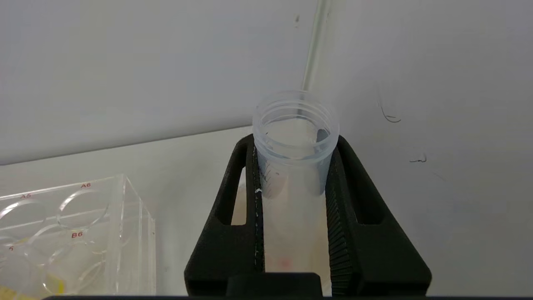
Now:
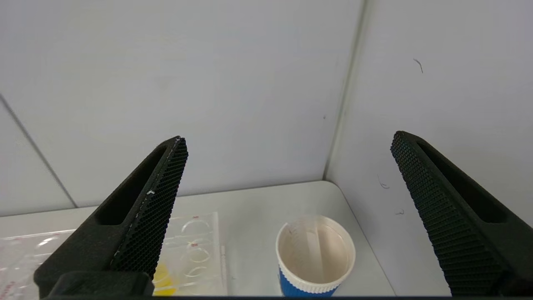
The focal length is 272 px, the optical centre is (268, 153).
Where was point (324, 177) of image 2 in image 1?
[299, 115]
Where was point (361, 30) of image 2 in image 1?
out of view
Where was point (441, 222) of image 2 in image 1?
on the gripper
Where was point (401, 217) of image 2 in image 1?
[420, 167]
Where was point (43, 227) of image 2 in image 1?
out of view
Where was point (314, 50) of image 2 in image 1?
out of view
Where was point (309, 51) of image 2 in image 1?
out of view
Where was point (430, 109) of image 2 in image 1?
out of view
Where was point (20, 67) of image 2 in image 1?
out of view
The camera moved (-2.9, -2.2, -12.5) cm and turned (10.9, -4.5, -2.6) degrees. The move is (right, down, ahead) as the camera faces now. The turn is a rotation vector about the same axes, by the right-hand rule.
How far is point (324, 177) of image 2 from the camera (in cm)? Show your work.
In image 1: (299, 115)
Lens distortion: small
Without the rotation = (299, 115) rotated by (-10.9, 4.5, 2.6) degrees = (321, 169)
Disparity in y = 169 - 177 = -8 px, too small to triangulate
Depth by eye: about 47.8 cm
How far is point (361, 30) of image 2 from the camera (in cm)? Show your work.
In image 1: out of view, so can't triangulate
Depth by eye: about 32.6 cm
